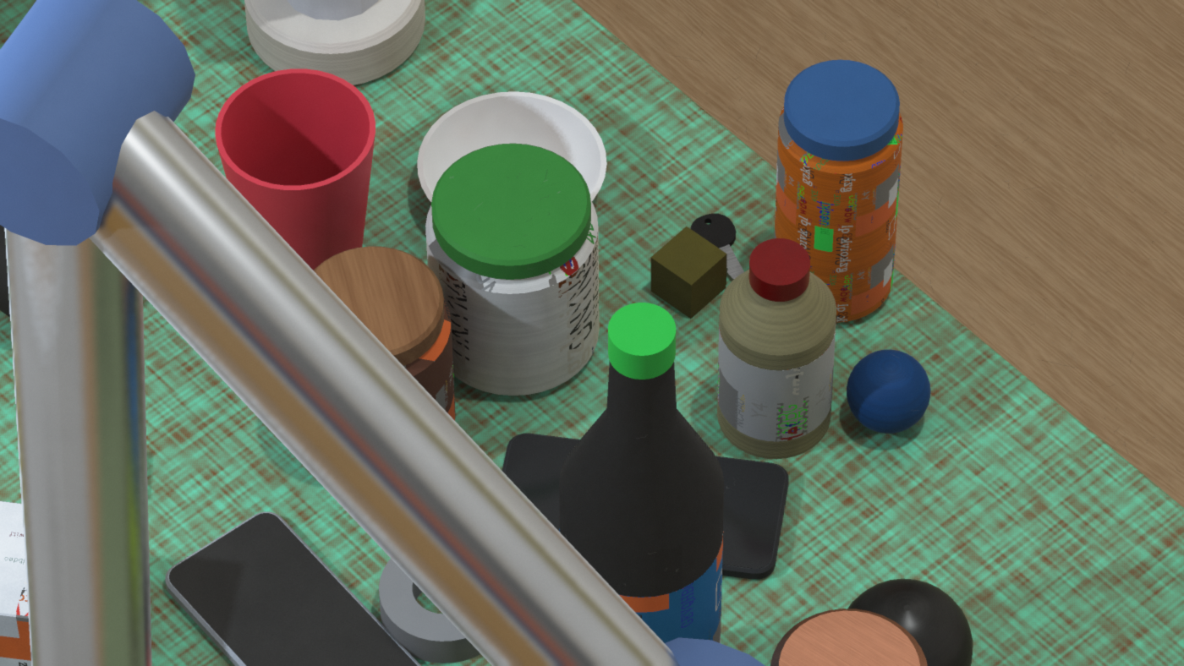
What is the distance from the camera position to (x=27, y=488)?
80.34 inches

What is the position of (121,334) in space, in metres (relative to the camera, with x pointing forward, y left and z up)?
(1.947, 0.188, -0.001)

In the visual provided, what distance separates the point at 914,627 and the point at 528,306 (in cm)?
26.5

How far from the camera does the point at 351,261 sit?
95.47 inches

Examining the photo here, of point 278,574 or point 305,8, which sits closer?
point 278,574

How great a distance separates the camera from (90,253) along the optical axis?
6.210 feet

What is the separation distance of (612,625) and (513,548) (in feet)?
0.156

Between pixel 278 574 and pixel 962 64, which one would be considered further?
pixel 962 64

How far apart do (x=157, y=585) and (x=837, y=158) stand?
401 mm

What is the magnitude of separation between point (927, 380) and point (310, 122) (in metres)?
0.347

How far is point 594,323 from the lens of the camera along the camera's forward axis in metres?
2.496

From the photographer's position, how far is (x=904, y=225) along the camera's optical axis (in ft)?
12.162

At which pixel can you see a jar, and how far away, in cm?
(841, 179), 243.3 cm

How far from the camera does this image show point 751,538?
243.5cm

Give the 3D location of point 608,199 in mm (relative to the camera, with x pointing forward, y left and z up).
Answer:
(2584, -9, 71)

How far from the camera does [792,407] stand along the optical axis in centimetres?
244.4

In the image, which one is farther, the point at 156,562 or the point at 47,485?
the point at 156,562

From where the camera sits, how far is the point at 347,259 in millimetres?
2426
